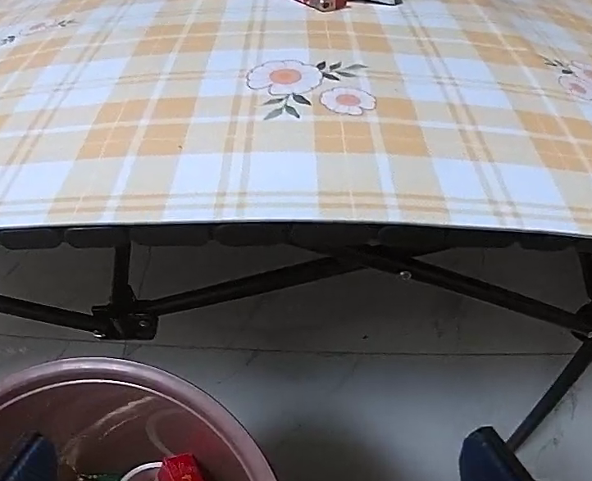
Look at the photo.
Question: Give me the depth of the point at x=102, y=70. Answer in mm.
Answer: 268 mm

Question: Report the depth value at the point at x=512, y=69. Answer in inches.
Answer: 10.9 in

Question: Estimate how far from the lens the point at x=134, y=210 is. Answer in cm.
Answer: 18.4 cm

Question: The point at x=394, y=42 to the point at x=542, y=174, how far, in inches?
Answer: 5.4 in

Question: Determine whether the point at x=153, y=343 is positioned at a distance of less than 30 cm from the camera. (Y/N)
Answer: N

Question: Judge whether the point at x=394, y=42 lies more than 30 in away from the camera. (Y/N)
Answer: N

